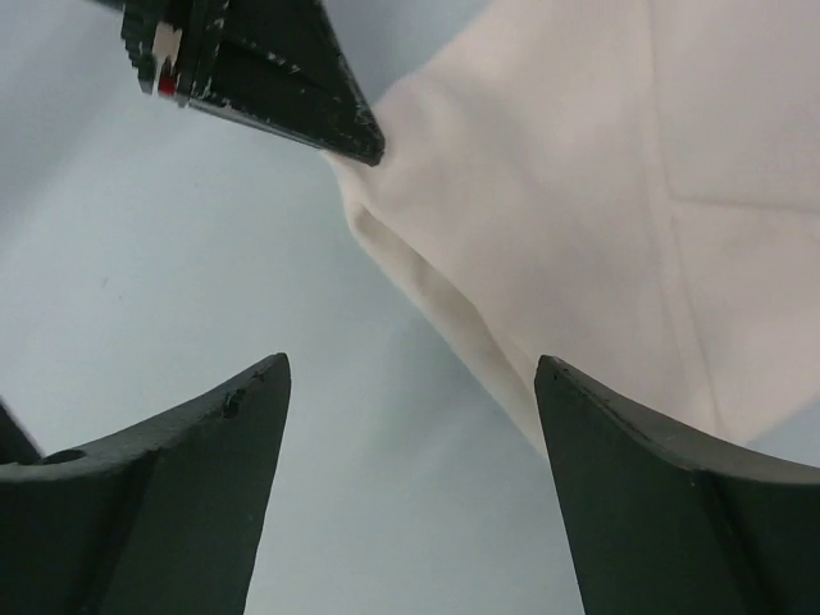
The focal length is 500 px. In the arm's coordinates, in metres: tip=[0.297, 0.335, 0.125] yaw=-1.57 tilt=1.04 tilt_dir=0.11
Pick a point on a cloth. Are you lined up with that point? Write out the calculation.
Cloth: at (593, 191)
Where the gripper would land if lowered straight down: (451, 374)
Offset right in the image ≈ 0.072 m
Offset up in the image ≈ 0.088 m
Image right, in the arm's axes = (cos(yaw), sin(yaw)) = (cos(-1.57), sin(-1.57)) = (0.001, -1.000)
Image up, in the arm's axes = (-sin(yaw), cos(yaw)) = (1.000, 0.001)
Move = offset right * image right + offset up * image up = 0.072 * (0.001, -1.000) + 0.088 * (1.000, 0.001) = (0.088, -0.072) m
Target = tip + move = (0.297, 0.335) + (0.088, -0.072) = (0.385, 0.263) m
Distance to move = sqrt(0.088^2 + (-0.072)^2) = 0.114 m
Lined up (within 0.02 m)? 0.114 >= 0.02, so no
